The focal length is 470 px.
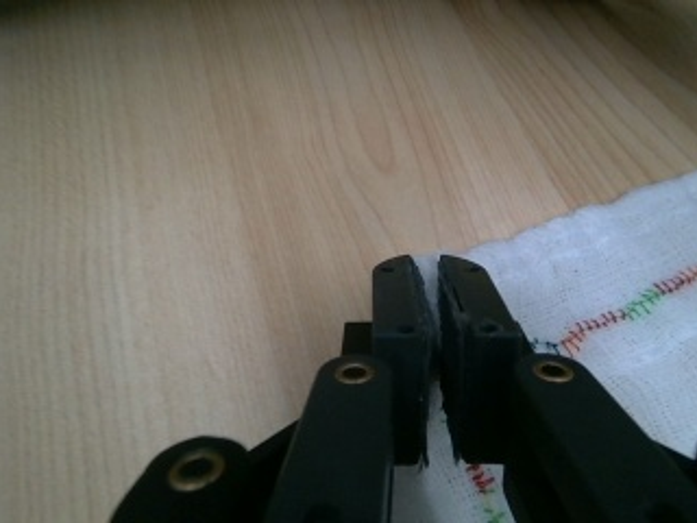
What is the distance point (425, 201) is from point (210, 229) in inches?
2.32

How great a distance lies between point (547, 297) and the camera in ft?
0.351

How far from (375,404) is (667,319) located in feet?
0.269

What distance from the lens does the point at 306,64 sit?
0.506 ft

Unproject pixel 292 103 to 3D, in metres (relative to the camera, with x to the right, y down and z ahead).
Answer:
(-0.017, -0.049, 0.147)

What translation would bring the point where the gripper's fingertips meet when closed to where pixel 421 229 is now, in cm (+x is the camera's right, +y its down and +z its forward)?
(0.2, -1.7, 1.8)

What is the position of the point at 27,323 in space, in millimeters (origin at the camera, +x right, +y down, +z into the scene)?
(-73, 14, 114)

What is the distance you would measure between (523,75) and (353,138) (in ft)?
0.218

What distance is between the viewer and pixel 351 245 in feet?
0.414

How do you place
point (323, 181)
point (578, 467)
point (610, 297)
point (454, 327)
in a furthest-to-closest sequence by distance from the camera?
point (323, 181) → point (610, 297) → point (454, 327) → point (578, 467)

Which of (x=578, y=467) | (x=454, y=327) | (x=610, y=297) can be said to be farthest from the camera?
(x=610, y=297)

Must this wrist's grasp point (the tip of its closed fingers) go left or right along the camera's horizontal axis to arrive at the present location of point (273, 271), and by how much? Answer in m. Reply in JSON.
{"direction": "left", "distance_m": 0.037}

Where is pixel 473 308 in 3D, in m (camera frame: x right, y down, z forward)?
(0.022, 0.008, 0.081)

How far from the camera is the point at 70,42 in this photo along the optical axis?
152 millimetres

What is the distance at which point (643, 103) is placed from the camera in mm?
155

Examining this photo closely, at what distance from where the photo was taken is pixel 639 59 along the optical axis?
165mm

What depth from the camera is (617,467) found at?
0.164 ft

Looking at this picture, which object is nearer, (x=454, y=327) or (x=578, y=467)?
(x=578, y=467)

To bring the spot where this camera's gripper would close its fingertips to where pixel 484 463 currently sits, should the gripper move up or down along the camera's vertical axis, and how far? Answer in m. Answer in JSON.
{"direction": "down", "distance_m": 0.026}

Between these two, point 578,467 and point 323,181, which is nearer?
point 578,467

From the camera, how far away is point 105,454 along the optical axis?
0.102m

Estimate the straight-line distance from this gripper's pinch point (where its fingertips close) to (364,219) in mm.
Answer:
31

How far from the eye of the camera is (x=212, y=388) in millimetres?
109

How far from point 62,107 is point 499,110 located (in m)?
0.131

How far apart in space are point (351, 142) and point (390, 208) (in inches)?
0.99

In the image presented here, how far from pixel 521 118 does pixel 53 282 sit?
140 mm

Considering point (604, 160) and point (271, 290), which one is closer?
point (271, 290)
